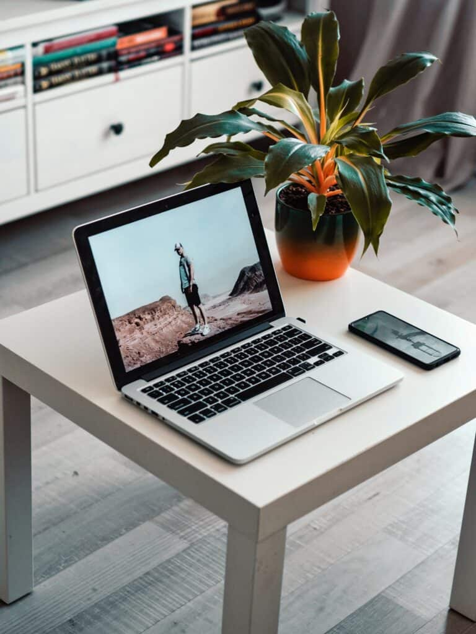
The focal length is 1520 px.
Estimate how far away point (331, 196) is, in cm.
210.1
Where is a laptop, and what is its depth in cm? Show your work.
Location: (212, 324)
Opposite edges: (103, 218), (319, 423)
Size in the image = √((319 - 103)² + (423 - 218)²) = 298 px
True size ≈ 37.0 cm
Distance from the camera = focal length · true size / size in the image = 1520 · 37.0 / 298 = 188.7 cm
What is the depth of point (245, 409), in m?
1.820
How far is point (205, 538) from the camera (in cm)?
227.0
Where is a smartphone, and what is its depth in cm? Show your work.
Location: (404, 340)
Opposite edges: (352, 322), (453, 358)
Size in the image = √((453 - 352)² + (358 - 322)²) = 107 px
True size ≈ 14.0 cm
Distance from the camera = focal length · true size / size in the image = 1520 · 14.0 / 107 = 198.9 cm
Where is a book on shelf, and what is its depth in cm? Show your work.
Location: (75, 40)
Opposite edges: (32, 51), (118, 28)
Size in the image = √((118 - 32)² + (51 - 28)²) = 89 px
True size ≈ 18.0 cm
Distance from the camera = focal length · true size / size in the image = 1520 · 18.0 / 89 = 307.4 cm
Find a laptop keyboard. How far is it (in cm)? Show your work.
Location: (242, 373)
Opposite edges: (160, 402), (327, 343)
Size in the image = √((327 - 160)² + (402 - 343)²) = 177 px
True size ≈ 22.1 cm
Distance from the camera = focal length · true size / size in the image = 1520 · 22.1 / 177 = 189.8 cm
